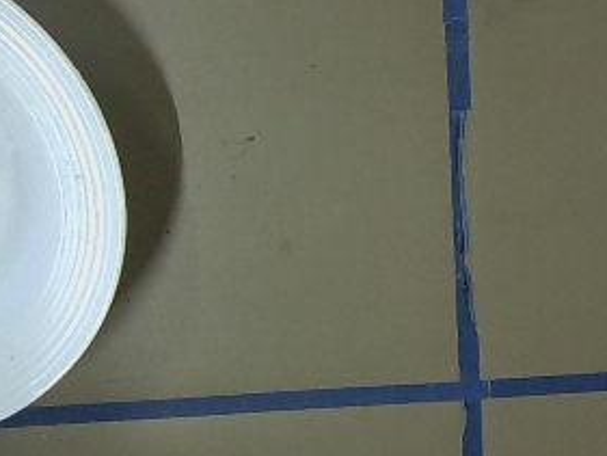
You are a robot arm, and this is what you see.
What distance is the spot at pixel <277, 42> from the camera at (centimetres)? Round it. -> 43 cm or so.
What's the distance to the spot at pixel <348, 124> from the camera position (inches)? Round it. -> It's roughly 17 in from the lens.
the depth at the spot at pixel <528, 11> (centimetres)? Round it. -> I'd estimate 42 cm.
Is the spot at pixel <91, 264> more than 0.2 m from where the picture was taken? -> Yes.
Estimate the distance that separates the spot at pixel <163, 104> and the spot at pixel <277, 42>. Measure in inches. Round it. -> Somewhere around 2 in.
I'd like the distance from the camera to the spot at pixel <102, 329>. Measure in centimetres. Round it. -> Roughly 49 cm.
